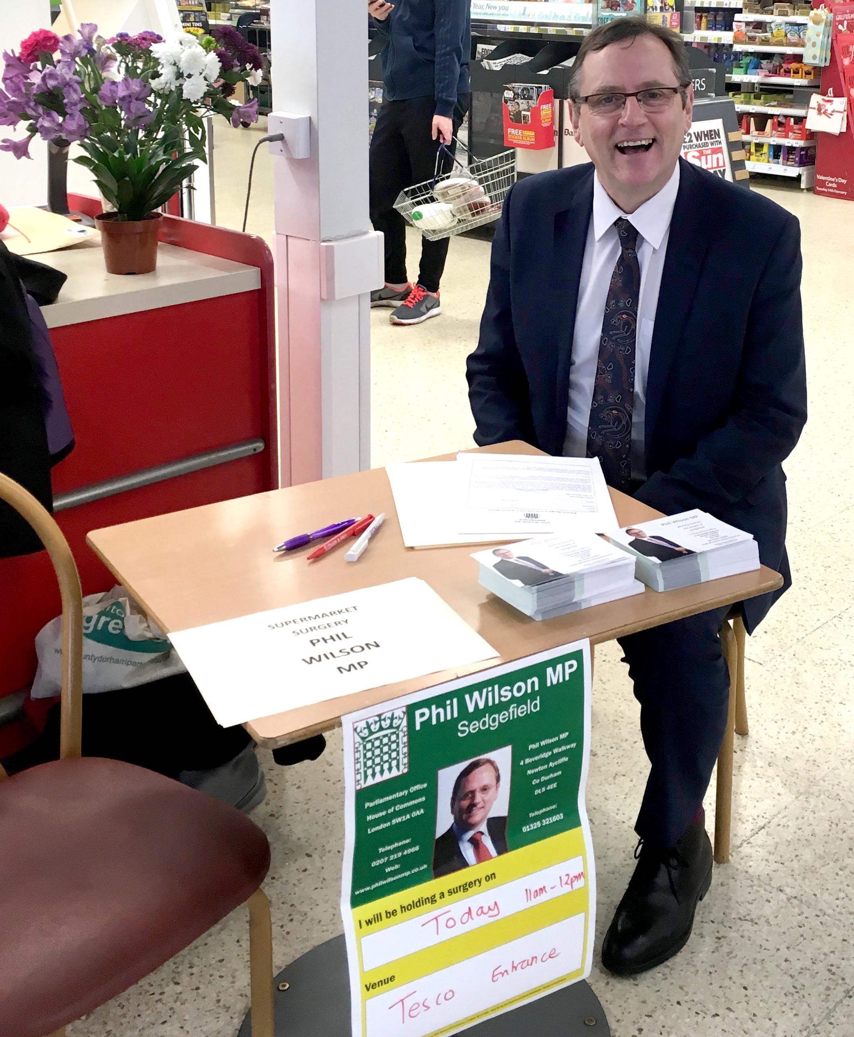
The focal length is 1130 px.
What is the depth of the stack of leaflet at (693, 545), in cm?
142.3
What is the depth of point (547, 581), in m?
1.354
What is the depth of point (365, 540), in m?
1.480
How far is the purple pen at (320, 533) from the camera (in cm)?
150.8
